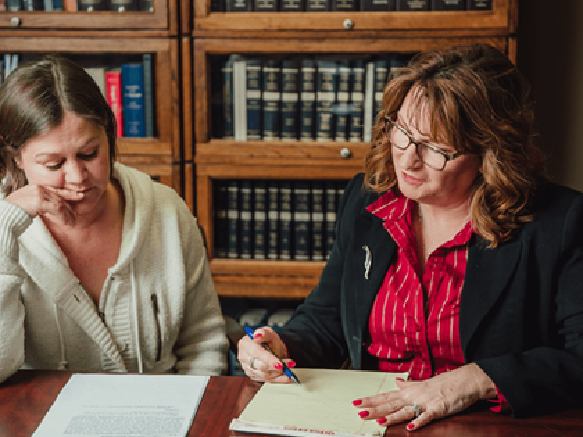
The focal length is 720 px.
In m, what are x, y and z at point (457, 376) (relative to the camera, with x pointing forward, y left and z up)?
(1.22, -0.28, -0.26)

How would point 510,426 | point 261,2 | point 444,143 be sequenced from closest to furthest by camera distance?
point 510,426 → point 444,143 → point 261,2

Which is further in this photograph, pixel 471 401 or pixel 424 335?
pixel 424 335

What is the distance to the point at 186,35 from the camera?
241cm

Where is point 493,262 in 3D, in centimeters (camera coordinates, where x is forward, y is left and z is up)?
(143, -39, -9)

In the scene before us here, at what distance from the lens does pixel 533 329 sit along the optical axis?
145 cm

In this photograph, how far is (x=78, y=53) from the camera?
2.46 meters

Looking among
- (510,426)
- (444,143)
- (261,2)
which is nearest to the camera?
(510,426)

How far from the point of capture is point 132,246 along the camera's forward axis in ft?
5.31

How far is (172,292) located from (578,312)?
88 centimetres

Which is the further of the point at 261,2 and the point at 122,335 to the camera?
the point at 261,2

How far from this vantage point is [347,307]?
1.60 m

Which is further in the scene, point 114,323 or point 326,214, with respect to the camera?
point 326,214

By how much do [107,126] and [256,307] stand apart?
1296 millimetres

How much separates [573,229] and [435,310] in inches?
12.2

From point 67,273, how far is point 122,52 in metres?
1.12

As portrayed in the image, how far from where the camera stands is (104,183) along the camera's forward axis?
5.19 ft

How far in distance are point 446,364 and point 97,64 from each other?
63.5 inches

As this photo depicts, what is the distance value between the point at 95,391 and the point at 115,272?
39cm

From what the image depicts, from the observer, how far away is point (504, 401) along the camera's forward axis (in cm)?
120

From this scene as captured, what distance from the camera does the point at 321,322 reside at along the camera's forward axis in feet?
5.35

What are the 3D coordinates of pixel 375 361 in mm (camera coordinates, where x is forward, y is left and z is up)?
(1608, -186, -317)

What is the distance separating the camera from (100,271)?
65.0 inches
